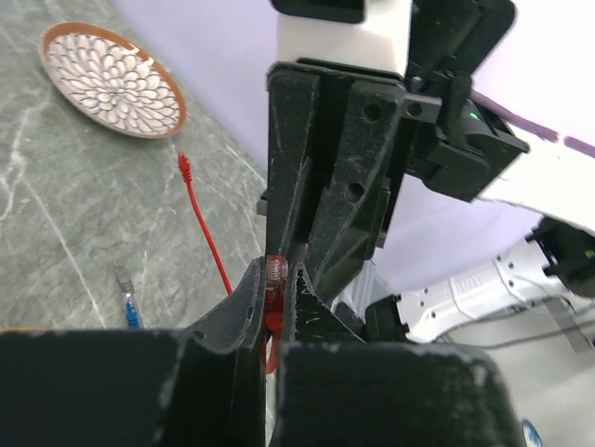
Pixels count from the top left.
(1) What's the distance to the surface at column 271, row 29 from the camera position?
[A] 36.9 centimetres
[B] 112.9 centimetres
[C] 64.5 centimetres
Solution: [C]
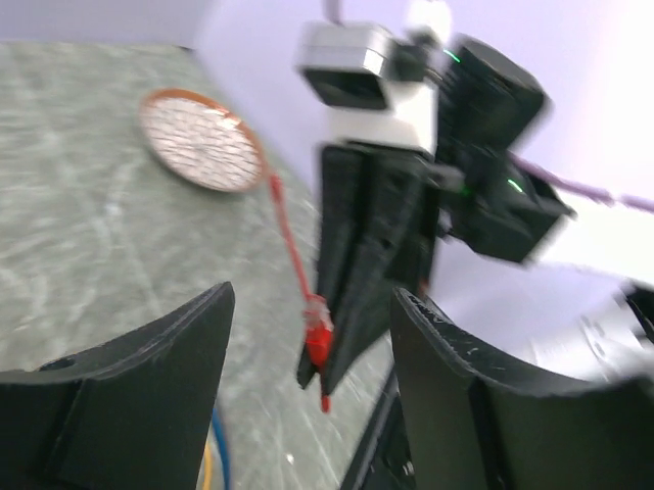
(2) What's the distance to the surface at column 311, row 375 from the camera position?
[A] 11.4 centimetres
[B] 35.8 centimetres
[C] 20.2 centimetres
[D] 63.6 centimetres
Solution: [C]
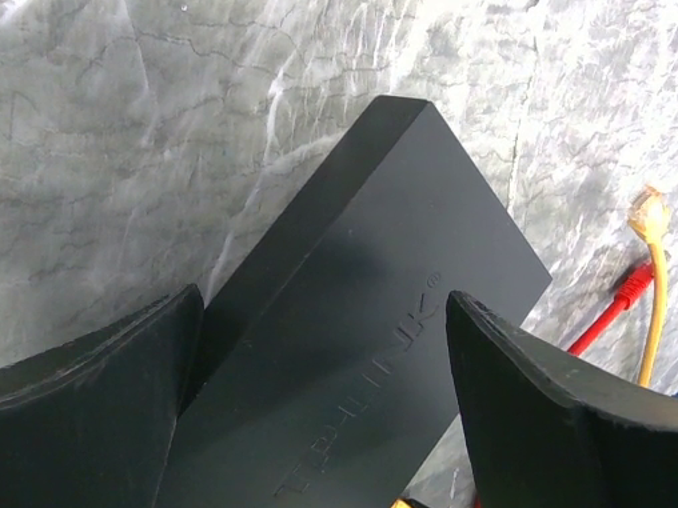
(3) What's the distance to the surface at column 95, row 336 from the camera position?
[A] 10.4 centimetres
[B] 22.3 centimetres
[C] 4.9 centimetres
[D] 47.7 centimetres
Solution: [A]
